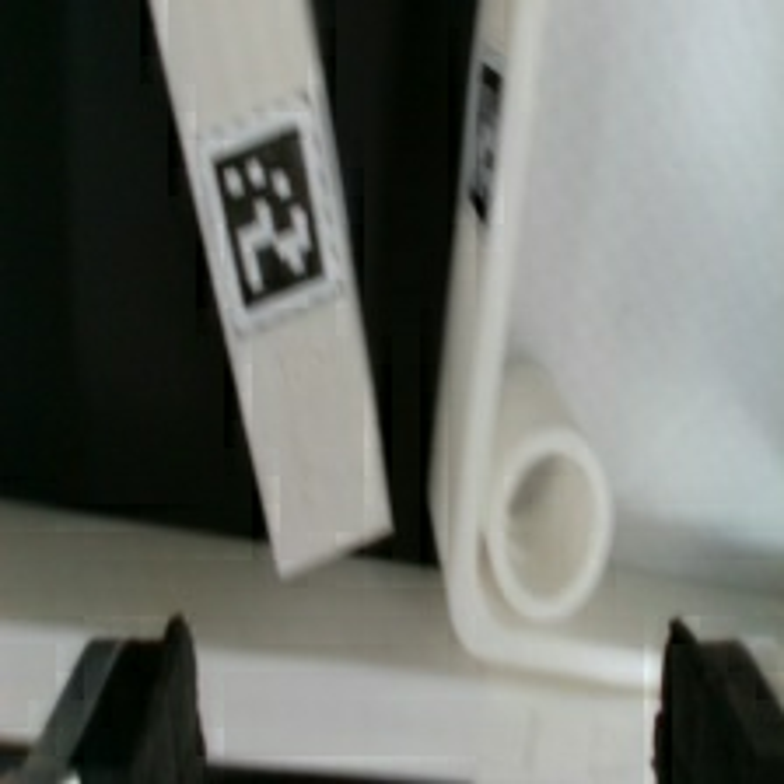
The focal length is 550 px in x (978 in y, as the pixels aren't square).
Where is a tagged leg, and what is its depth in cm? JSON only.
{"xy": [281, 299], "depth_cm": 13.0}
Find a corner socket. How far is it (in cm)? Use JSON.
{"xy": [544, 526], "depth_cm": 16.7}
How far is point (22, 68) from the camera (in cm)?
14.0
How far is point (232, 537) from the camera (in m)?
0.173
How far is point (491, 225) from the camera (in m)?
0.133
